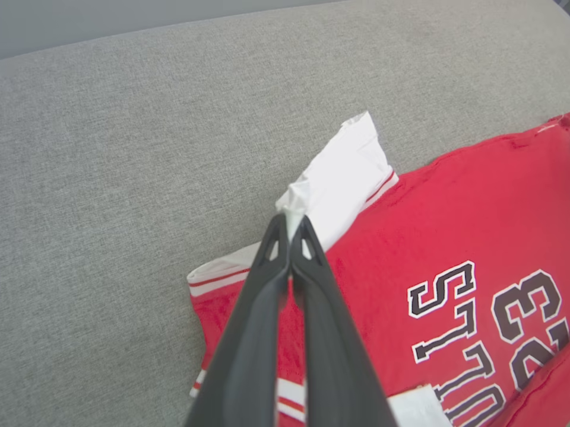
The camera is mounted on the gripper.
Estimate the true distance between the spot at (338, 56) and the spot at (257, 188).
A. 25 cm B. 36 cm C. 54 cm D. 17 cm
D
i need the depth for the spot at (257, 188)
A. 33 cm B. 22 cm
B
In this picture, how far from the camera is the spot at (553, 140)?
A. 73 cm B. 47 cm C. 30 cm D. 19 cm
C
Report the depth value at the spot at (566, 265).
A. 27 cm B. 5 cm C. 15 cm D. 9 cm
A
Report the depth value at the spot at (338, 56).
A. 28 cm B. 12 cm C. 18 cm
A
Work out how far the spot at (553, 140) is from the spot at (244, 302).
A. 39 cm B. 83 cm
A
